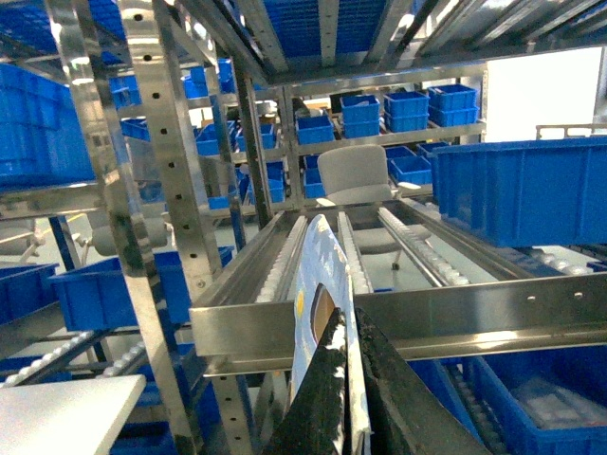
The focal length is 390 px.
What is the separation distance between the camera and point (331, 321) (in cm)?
8.7

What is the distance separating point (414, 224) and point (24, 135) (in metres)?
0.990

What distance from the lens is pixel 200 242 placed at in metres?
0.612

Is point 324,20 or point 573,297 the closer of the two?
point 573,297

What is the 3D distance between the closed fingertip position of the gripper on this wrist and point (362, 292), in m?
0.513

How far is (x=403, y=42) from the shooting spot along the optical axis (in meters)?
1.112

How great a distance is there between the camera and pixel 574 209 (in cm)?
62.7

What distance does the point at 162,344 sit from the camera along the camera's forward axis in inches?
25.48

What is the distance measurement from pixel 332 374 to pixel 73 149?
75.3 centimetres

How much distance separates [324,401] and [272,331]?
467mm

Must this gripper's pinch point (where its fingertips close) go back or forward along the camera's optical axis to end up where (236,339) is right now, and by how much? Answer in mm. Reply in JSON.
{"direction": "forward", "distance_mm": 423}

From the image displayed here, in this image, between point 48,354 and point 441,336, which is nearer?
point 441,336

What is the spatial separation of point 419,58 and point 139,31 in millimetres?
929

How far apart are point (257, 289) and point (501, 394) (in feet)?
2.069

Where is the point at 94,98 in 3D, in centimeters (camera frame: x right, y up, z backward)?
(-30.0, 18.7, -51.2)

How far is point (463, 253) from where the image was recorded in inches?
30.79

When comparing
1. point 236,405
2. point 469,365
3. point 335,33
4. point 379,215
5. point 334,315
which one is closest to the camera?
point 334,315

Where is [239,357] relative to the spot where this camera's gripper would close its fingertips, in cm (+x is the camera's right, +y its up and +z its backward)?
(-11.9, -15.4, -45.1)

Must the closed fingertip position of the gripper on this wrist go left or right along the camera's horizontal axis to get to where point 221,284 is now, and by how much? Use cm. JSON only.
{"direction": "left", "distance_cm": 16.0}

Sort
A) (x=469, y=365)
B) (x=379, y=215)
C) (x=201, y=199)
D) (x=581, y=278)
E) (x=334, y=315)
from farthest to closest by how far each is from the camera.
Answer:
(x=379, y=215) → (x=469, y=365) → (x=201, y=199) → (x=581, y=278) → (x=334, y=315)

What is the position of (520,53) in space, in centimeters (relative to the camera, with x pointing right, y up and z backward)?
(63.1, 56.7, -117.8)

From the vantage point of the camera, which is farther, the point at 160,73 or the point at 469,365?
the point at 469,365

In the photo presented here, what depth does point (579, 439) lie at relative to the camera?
76.9cm

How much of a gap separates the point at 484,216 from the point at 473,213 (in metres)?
0.043

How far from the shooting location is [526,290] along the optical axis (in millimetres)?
503

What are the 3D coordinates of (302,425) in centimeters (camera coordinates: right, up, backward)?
(-0.2, -3.1, -6.2)

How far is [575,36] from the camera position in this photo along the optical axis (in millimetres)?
1170
